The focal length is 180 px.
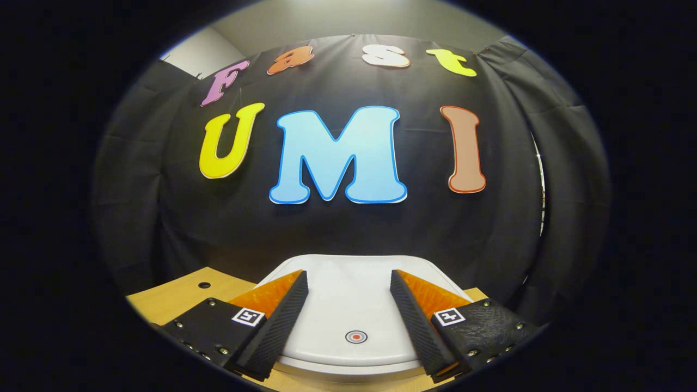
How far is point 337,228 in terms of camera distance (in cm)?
43.6

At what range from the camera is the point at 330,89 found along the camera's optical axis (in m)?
0.431

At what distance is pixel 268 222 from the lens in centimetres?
45.5

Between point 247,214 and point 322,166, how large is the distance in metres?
0.289

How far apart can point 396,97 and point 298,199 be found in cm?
43.1

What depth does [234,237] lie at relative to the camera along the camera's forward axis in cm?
47.9

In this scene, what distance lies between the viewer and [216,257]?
0.508m

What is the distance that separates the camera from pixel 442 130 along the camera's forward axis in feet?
1.304

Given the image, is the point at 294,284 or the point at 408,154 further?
the point at 408,154

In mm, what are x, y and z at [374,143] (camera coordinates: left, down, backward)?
(-58, -160, -399)

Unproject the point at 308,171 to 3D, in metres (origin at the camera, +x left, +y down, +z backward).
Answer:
(0.105, -0.085, -0.416)

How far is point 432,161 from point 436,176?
0.045m

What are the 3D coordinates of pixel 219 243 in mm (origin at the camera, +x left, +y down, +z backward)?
(488, 178, -492)

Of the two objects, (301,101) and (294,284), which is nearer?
(294,284)

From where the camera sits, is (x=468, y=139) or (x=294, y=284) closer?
(x=294, y=284)

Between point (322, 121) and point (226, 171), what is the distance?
352 mm

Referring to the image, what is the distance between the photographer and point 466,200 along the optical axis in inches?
16.43

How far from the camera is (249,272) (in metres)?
0.501

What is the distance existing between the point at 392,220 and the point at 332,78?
54.4 centimetres

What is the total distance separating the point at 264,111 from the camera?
17.69 inches

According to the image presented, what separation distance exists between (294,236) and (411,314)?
1.371 feet
